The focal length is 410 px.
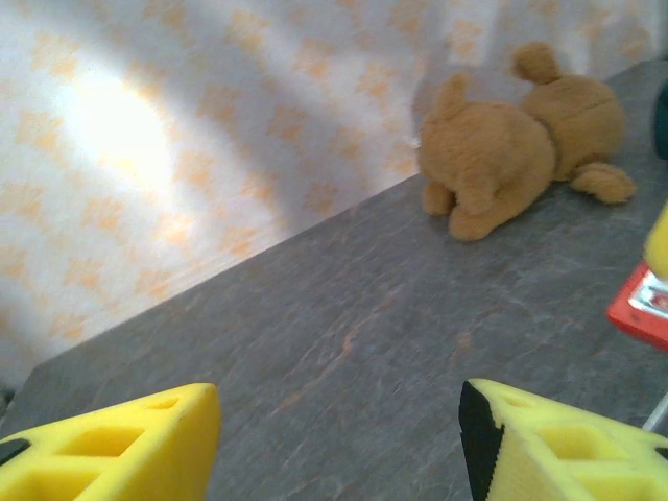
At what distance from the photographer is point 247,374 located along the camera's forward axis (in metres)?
0.426

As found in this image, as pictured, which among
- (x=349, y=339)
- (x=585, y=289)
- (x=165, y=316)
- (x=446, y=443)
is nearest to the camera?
(x=446, y=443)

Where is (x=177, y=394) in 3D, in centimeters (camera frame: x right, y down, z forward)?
(-3.1, 2.9, 8.4)

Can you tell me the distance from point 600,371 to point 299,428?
234mm

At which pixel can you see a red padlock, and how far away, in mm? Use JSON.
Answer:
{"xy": [639, 309], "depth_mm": 169}

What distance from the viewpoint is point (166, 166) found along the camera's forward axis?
561 millimetres

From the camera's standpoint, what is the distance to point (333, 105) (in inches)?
23.03

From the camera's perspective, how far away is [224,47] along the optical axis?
1.708 ft

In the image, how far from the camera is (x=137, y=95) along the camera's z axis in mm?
518

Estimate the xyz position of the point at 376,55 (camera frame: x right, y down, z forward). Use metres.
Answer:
(0.066, -0.274, 0.572)

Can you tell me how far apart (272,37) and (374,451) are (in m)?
0.494

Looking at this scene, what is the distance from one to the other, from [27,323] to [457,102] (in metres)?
0.655

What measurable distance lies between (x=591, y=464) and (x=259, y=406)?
360mm

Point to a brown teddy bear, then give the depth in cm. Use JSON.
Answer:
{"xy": [511, 157], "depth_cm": 41.3}

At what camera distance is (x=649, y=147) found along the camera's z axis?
475 mm

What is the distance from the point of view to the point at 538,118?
17.82 inches

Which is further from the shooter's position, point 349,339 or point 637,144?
point 637,144

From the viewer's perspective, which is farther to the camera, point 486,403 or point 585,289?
point 585,289

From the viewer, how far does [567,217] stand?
43.1 centimetres
